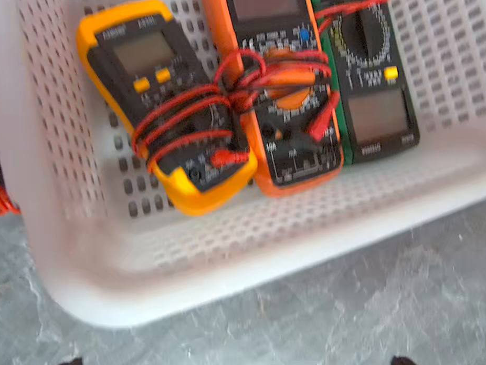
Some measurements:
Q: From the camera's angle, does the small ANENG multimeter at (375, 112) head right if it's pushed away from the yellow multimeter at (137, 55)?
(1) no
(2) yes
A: (2) yes
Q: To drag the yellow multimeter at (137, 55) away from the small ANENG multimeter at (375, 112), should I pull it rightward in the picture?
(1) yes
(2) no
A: (2) no
